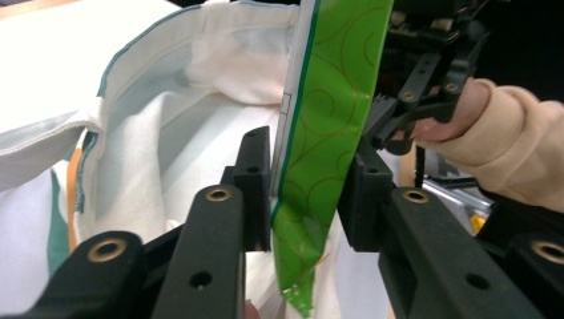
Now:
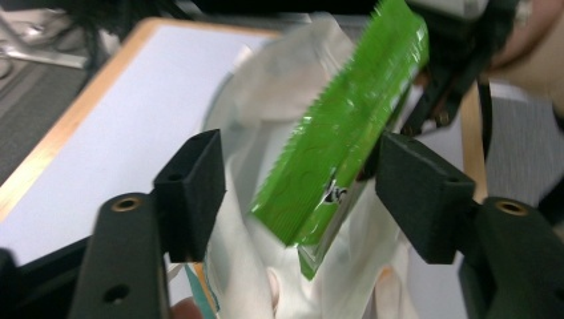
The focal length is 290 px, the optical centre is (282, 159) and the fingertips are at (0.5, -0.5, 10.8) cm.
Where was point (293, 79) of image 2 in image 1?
[258, 61]
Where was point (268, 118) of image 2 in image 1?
[220, 89]
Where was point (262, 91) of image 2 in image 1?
[224, 56]
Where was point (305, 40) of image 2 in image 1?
[279, 26]
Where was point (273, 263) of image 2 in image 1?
[174, 218]
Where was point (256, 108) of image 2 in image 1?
[211, 71]
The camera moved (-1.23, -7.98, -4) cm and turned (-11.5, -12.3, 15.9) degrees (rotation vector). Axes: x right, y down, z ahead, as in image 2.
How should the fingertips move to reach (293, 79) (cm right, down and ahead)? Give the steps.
In image 1: (258, 61)
Lens distortion: small
Corrected for the turn = (258, 61) rotated by (11.5, 12.3, -15.9) degrees = (284, -6)
Parallax in y = -6 − 79 = -85 px
Pixels from centre = -6 − 159 = -165 px
Depth = (focal length × move down − pixels from centre × move ahead) ÷ parallax = (290 × (-7.98) − (-165) × (-4)) ÷ (-85) = (-2314.2 − 660) ÷ (-85) = -2974.2 ÷ (-85) = 35.0 cm
Right of the camera ≈ 1.4 cm
Down from the camera ≈ -9.8 cm
From the fingertips = (right, down, depth) − fingertips = (1.4, -9.8, 35.0) − (0.5, -0.5, 10.8) = (0.9, -9.3, 24.2) cm
Between the fingers? no
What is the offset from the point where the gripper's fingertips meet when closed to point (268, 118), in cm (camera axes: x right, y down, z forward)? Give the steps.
In image 1: (220, 89)
Lens distortion: small
Corrected for the turn = (220, 89) rotated by (11.5, 12.3, -15.9) degrees = (255, 39)
Parallax in y = 39 − 118 = -79 px
Pixels from centre = 39 − 159 = -120 px
Depth = (focal length × move down − pixels from centre × move ahead) ÷ parallax = (290 × (-7.98) − (-120) × (-4)) ÷ (-79) = (-2314.2 − 480) ÷ (-79) = -2794.2 ÷ (-79) = 35.4 cm
Right of the camera = (x − centre x) × depth ÷ focal length = (268 − 282) × 35.4 ÷ 290 = -1.7 cm
Down from the camera = (y − centre y) × depth ÷ focal length = (118 − 159) × 35.4 ÷ 290 = -5.0 cm
From the fingertips = (right, down, depth) − fingertips = (-1.7, -5.0, 35.4) − (0.5, -0.5, 10.8) = (-2.2, -4.5, 24.6) cm
Between the fingers? no
